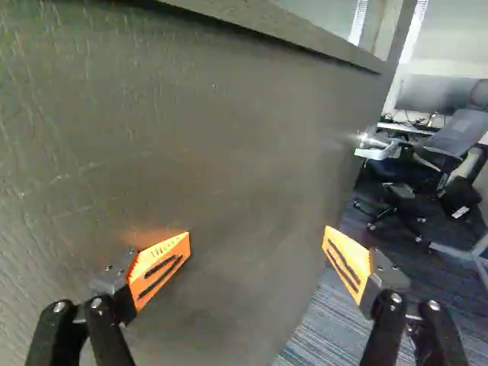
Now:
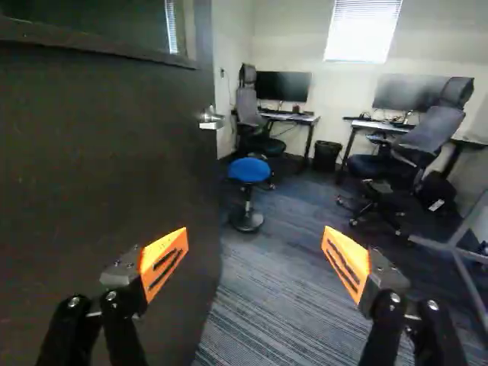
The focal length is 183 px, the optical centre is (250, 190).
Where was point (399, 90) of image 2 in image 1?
[424, 91]
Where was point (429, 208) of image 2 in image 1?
[453, 215]
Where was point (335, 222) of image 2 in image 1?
[351, 226]
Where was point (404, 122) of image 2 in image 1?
[428, 124]
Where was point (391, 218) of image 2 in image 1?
[412, 224]
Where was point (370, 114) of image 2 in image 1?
[391, 116]
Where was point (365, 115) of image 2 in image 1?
[386, 116]
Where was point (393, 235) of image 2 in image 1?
[413, 241]
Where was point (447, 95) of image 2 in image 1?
[476, 98]
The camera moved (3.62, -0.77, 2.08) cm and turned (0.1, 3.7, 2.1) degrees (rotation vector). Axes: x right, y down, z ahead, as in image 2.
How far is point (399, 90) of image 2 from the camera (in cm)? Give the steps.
Same point in image 1: (424, 91)
Lens distortion: too large to triangulate
Depth ≈ 204.4 cm
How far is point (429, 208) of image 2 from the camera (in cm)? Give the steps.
Same point in image 1: (453, 215)
Lens distortion: too large to triangulate
Depth ≈ 192.8 cm
